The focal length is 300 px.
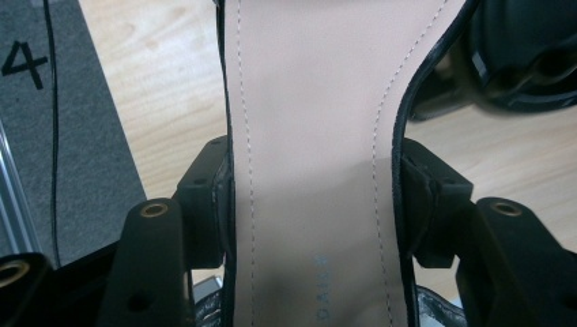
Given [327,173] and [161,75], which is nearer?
[327,173]

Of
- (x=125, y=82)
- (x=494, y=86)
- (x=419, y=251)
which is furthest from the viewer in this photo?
(x=125, y=82)

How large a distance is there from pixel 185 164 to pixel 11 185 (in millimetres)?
944

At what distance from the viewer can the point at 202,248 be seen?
77mm

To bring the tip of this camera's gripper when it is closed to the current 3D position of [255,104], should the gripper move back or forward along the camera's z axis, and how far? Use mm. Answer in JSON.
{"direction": "back", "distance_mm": 18}

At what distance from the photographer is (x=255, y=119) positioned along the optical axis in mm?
89

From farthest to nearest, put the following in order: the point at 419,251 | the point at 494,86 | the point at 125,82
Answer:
the point at 125,82
the point at 494,86
the point at 419,251

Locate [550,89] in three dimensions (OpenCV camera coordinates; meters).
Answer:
(0.166, -0.047, 0.186)

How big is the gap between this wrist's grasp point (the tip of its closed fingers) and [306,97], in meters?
0.03

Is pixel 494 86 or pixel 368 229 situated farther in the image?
pixel 494 86

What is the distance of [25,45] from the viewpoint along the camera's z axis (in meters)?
0.87

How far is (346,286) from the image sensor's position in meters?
0.08

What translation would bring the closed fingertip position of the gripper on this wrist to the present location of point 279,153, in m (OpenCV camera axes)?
(-0.007, 0.002, -0.021)

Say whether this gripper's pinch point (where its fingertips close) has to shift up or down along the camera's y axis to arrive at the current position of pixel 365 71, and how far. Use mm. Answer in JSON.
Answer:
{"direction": "up", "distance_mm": 21}

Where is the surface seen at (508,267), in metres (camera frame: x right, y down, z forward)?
(0.041, 0.019, 0.054)

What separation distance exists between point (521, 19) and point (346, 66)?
156mm

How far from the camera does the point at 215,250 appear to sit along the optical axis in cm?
7.7

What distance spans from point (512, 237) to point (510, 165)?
29.4 cm

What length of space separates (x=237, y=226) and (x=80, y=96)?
40.30 inches

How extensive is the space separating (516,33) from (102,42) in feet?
1.07

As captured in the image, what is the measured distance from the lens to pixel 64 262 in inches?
35.77

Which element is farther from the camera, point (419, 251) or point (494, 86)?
point (494, 86)

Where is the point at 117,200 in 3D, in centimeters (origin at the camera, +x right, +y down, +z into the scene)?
(-52.5, 11.4, 90.1)

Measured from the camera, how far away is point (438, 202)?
0.07 metres

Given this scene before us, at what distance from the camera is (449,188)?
0.237ft

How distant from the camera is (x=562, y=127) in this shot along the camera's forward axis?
0.30 meters

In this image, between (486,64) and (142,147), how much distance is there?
0.28 meters
